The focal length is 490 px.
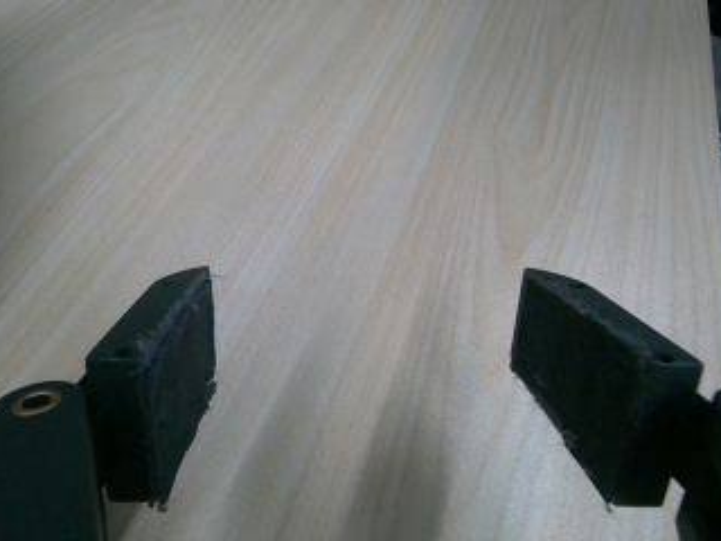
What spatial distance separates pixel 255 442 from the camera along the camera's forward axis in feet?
0.409

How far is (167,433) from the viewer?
7.3cm

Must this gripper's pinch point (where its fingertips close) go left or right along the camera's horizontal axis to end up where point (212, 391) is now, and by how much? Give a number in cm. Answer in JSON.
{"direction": "left", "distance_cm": 3.9}

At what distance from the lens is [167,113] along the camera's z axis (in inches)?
7.47

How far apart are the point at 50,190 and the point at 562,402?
17.1 centimetres

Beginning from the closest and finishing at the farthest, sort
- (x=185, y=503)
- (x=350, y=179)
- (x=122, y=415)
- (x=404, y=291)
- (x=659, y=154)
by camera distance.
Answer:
(x=122, y=415)
(x=185, y=503)
(x=404, y=291)
(x=350, y=179)
(x=659, y=154)

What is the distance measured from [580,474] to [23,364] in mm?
152

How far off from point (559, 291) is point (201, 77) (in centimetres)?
17.6

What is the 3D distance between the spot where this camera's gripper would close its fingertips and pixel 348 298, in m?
0.037

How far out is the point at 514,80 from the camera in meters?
0.219

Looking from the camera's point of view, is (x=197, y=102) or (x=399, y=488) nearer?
(x=399, y=488)

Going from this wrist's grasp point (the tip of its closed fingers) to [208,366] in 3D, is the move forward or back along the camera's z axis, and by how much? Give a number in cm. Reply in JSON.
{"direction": "back", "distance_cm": 1.9}

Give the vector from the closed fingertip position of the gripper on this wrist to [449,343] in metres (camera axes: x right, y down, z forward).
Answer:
(0.025, 0.014, 0.032)

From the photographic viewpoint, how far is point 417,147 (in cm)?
19.0

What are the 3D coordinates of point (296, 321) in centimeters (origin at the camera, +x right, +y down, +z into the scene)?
(-1.9, 1.5, 14.5)

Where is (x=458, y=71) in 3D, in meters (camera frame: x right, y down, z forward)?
(0.043, -0.088, 0.220)

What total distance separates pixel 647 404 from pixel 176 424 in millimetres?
70

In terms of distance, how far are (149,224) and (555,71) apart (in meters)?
0.186

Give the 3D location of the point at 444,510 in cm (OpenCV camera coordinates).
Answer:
(2.0, 5.9, 12.1)

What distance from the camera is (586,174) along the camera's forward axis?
190 mm

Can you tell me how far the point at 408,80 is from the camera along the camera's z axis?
0.214 metres

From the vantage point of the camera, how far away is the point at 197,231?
16.0 centimetres

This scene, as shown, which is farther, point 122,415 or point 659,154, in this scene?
point 659,154

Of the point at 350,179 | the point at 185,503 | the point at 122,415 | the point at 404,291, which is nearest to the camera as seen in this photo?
the point at 122,415

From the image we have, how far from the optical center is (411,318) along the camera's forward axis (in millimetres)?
149

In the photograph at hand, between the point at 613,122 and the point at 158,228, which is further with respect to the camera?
the point at 613,122

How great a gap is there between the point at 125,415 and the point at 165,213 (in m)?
0.110
